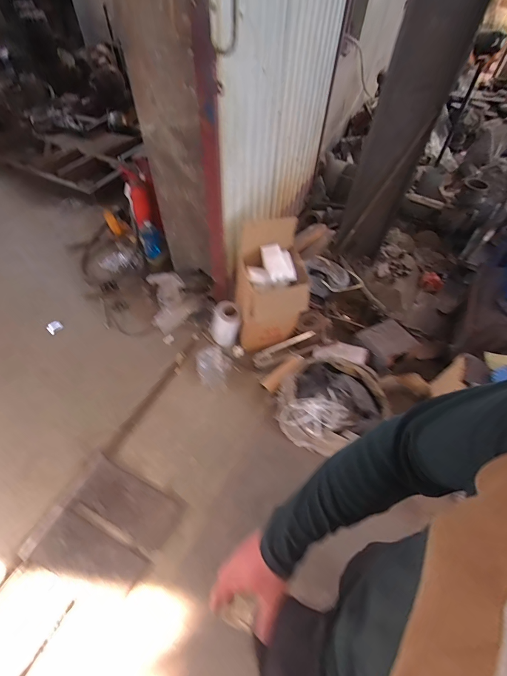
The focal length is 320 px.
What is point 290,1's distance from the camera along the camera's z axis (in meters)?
1.273

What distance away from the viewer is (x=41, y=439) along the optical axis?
4.712 ft

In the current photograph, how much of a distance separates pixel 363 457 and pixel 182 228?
157.2cm

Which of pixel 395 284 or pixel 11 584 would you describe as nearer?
pixel 11 584

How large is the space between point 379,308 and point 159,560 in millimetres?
1713

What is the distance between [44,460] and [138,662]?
826 millimetres

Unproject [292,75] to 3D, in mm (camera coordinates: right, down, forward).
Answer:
(192, -1280, 1539)

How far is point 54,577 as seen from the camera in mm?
1143

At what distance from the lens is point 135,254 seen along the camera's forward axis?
202.3 centimetres

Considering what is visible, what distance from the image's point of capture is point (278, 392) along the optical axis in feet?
5.274

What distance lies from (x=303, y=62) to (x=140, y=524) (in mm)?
2265

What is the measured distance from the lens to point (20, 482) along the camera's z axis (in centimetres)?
131.2

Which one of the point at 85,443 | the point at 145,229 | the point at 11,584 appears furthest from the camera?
the point at 145,229

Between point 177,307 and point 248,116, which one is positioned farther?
point 177,307

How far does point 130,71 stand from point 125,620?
2029 mm

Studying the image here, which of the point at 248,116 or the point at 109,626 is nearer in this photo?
the point at 109,626

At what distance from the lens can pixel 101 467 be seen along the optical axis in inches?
53.20

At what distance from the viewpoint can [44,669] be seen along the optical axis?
1024mm

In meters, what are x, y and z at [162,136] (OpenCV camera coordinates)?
(-0.391, -0.867, 1.360)

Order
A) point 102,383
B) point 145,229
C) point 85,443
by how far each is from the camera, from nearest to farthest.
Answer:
point 85,443 → point 102,383 → point 145,229

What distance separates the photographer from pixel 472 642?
21.9 cm

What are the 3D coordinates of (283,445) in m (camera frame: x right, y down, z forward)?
(0.145, 0.514, 1.511)

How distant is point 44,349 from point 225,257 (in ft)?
3.696
